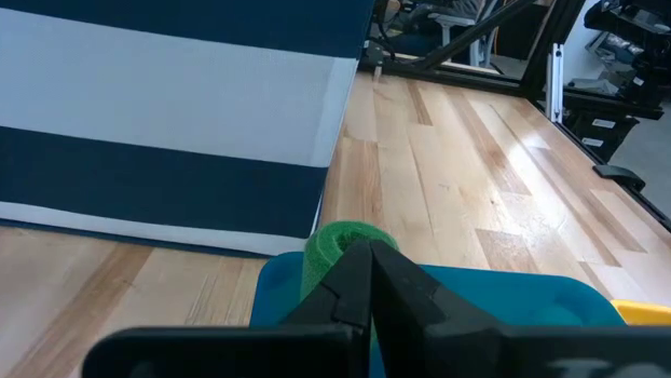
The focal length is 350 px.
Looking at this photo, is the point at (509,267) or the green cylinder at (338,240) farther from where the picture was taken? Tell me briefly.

The point at (509,267) is more distant.

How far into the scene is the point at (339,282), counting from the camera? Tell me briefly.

I'd estimate 74mm.

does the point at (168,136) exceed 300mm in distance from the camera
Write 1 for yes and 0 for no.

0

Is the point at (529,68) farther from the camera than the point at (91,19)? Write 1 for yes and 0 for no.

1

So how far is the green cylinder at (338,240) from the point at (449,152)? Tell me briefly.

~346mm

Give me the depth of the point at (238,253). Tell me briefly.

About 261mm.

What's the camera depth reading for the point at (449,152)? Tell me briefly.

It's 448mm away.

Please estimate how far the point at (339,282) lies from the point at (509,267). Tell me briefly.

It comes to 268mm.

